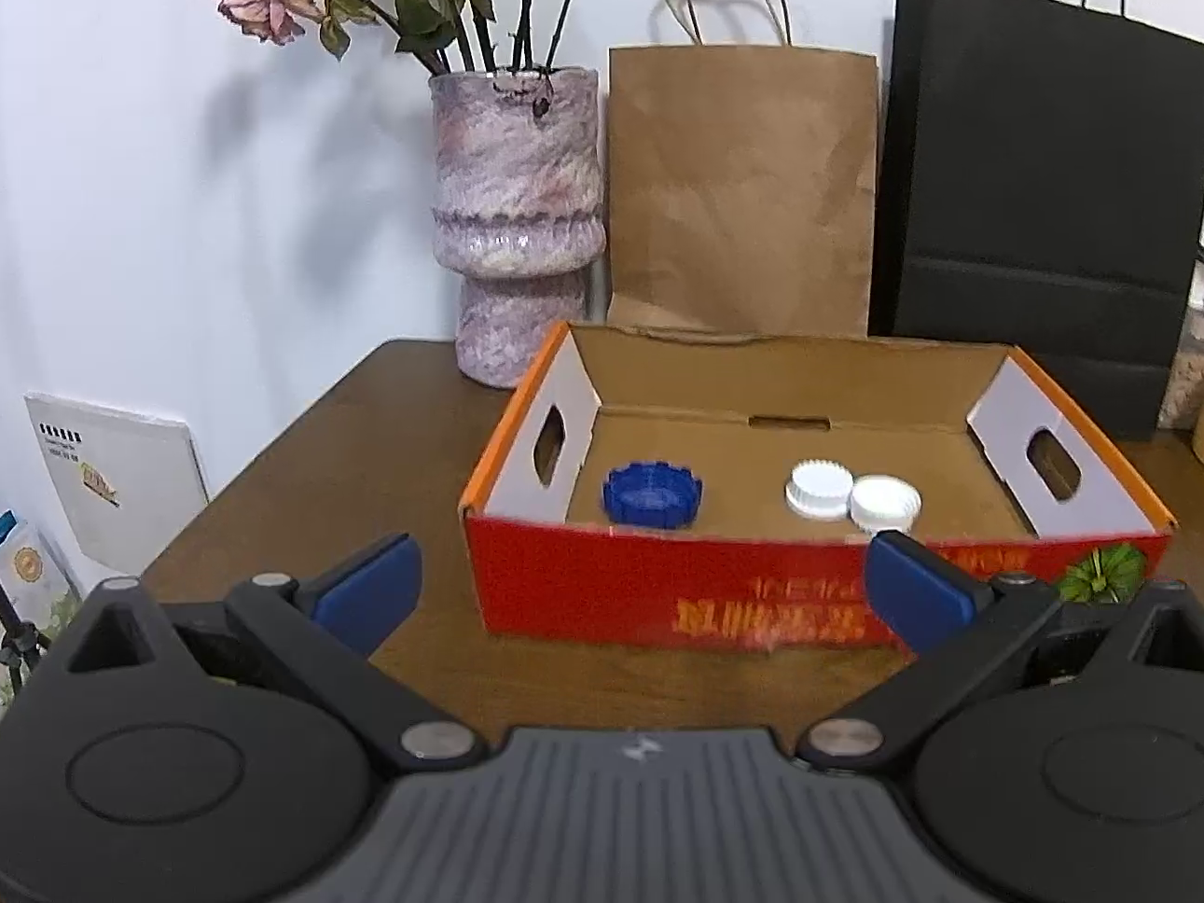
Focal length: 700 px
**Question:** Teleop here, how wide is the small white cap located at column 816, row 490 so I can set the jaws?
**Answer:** 3.7 centimetres

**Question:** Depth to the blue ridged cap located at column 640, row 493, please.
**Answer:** 37.3 centimetres

